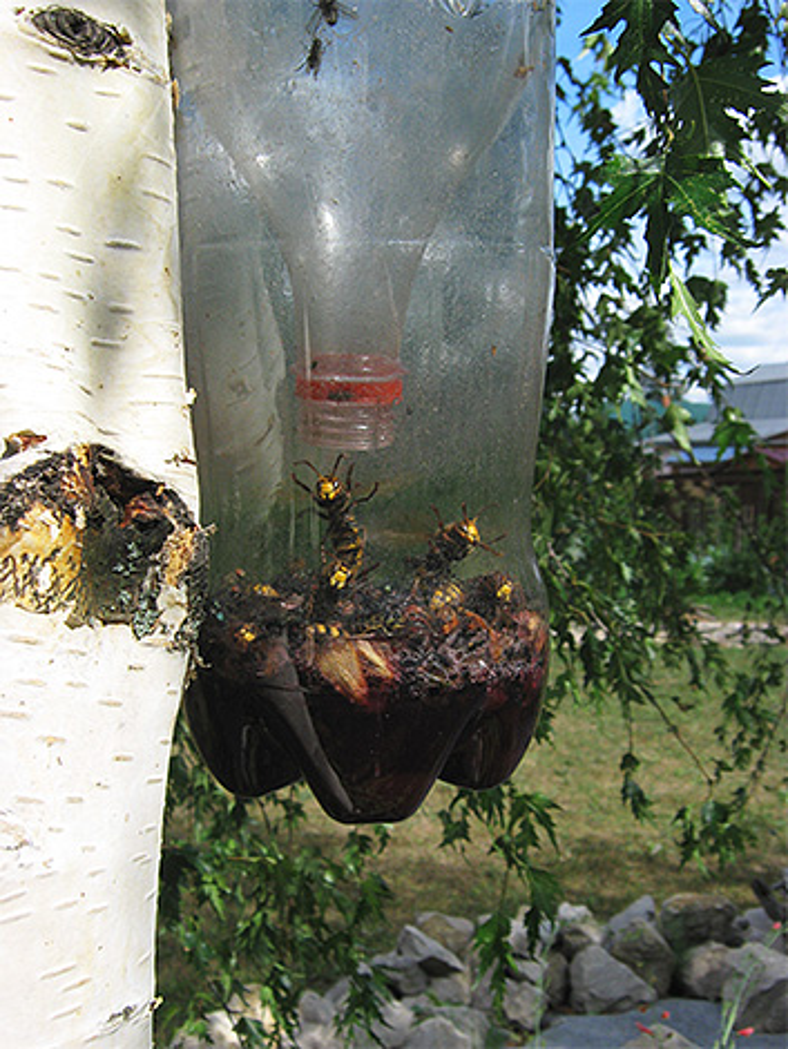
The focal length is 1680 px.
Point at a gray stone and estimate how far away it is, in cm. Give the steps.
Position in the image: (606, 983)
Opposite edges: (570, 969), (652, 1001)
Span in the image = sqrt((652 - 570)**2 + (1001 - 969)**2) = 88 px
Actual span ~ 20.0 cm
Distance = focal length * actual span / span in the image = 1680 * 20.0 / 88 = 381.8 cm
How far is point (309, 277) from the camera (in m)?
2.089
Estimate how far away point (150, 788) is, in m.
1.891
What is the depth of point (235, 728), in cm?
209.5
